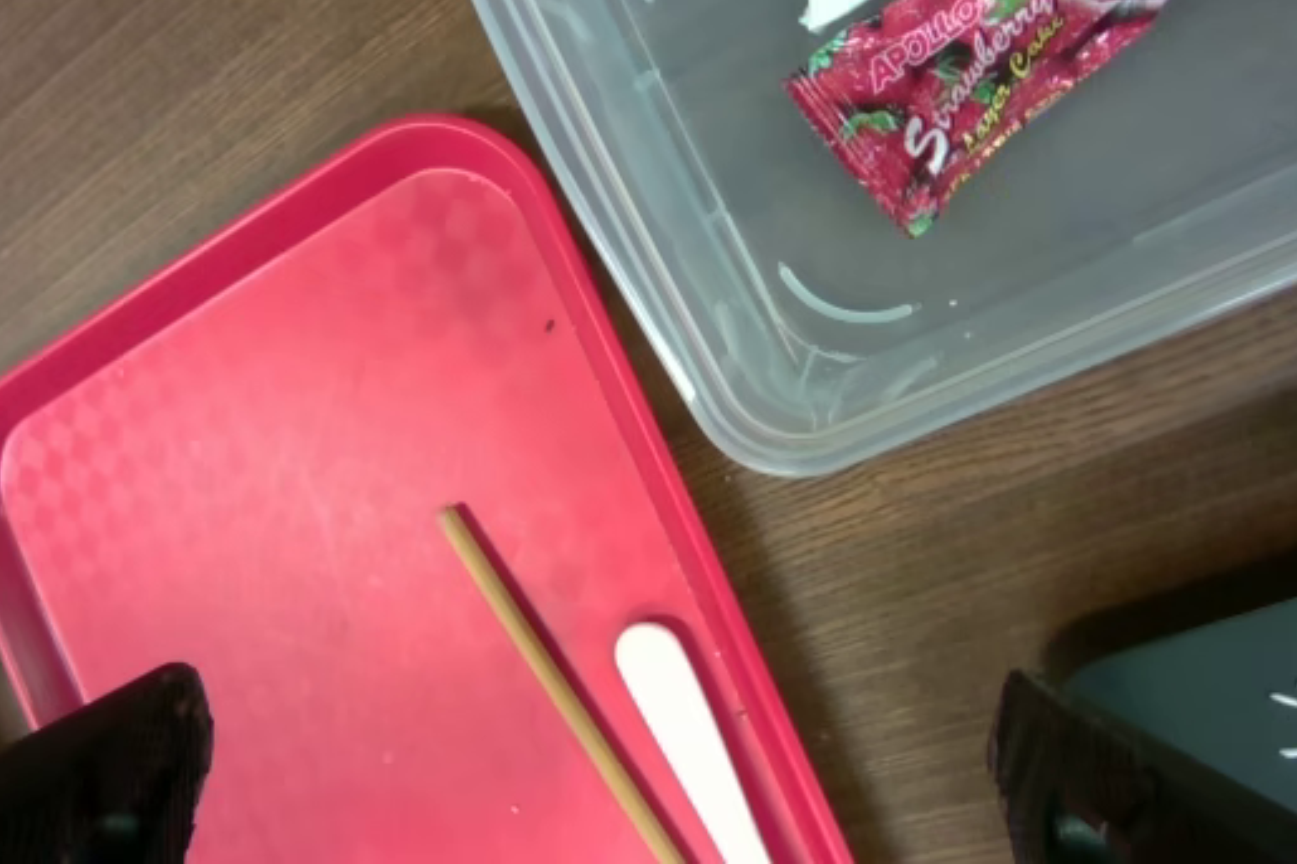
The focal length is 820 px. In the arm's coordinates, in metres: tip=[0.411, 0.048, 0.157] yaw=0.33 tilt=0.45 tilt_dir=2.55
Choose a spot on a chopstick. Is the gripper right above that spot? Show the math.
Chopstick: at (459, 535)
Going straight down, the gripper lands at: (752, 483)
Offset right in the picture ≈ -0.099 m
Offset up in the picture ≈ -0.023 m
Picture right, in the arm's axes = (cos(yaw), sin(yaw)) = (cos(0.33), sin(0.33)) = (0.946, 0.324)
Picture up, in the arm's axes = (-sin(yaw), cos(yaw)) = (-0.324, 0.946)
Move = offset right * picture right + offset up * picture up = -0.099 * (0.946, 0.324) + (-0.023) * (-0.324, 0.946) = (-0.086, -0.054) m
Target = tip + move = (0.411, 0.048) + (-0.086, -0.054) = (0.325, -0.006) m
Distance to move = sqrt((-0.086)^2 + (-0.054)^2) = 0.102 m
Lined up (within 0.02 m)? 0.102 >= 0.02, so no
